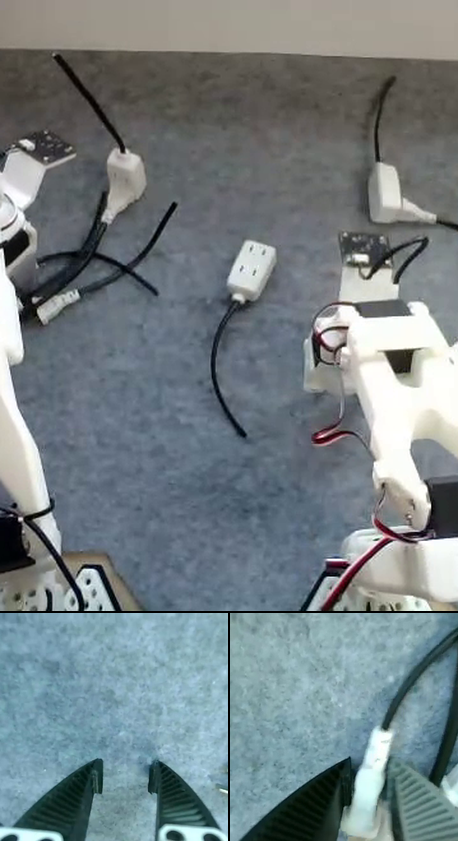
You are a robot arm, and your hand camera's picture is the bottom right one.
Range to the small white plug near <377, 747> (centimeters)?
10.9 cm
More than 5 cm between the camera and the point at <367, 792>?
yep
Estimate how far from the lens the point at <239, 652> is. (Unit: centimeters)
10.0 cm
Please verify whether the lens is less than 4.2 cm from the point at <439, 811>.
nope
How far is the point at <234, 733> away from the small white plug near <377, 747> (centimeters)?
5.4 cm
